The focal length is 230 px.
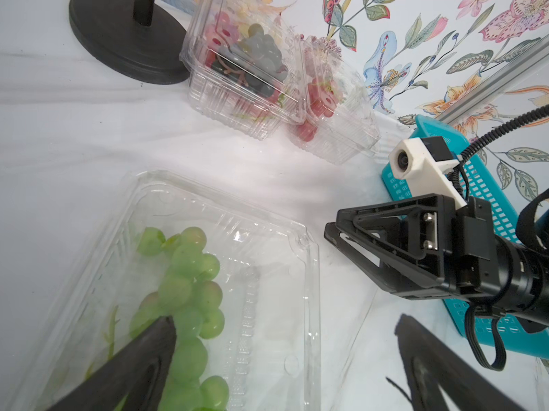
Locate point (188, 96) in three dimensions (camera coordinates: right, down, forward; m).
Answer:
(-0.092, -0.111, 0.253)

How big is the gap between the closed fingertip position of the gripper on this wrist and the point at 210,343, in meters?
0.100

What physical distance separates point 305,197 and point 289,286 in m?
0.108

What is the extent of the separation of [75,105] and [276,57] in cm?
19.3

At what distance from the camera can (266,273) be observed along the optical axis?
0.215 metres

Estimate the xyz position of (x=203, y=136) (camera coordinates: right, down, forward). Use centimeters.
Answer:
(-7.3, -6.8, 24.5)

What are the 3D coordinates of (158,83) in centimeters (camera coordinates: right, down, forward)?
(-11.9, -11.8, 24.2)

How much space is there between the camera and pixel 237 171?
249 mm

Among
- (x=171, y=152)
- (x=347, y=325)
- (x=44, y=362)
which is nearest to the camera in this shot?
(x=44, y=362)

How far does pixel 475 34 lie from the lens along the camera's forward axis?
17.42 inches

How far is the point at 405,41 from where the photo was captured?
43.0cm

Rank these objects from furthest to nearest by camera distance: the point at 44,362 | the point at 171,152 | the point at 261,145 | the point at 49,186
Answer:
the point at 261,145
the point at 171,152
the point at 49,186
the point at 44,362

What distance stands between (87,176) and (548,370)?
0.872 meters

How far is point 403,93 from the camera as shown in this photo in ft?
1.801

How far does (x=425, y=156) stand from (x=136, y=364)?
235 millimetres

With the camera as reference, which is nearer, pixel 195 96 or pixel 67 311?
pixel 67 311

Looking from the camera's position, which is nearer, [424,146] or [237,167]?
[424,146]

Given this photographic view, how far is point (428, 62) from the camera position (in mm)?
483

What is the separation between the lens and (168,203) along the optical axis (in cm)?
19.6

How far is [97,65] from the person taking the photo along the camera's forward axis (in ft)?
0.709

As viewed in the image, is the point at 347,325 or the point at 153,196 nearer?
the point at 153,196

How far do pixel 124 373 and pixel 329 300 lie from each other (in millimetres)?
201

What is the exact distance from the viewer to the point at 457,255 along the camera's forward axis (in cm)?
15.0

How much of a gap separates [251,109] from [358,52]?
325mm

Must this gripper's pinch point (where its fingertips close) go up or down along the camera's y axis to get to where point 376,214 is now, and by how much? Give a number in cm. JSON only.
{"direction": "up", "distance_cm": 4.2}

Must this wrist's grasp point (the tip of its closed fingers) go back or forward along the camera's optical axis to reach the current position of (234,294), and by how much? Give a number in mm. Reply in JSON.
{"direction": "forward", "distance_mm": 97}

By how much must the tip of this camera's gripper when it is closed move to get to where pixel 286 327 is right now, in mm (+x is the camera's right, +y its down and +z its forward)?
(6, 52, 107)
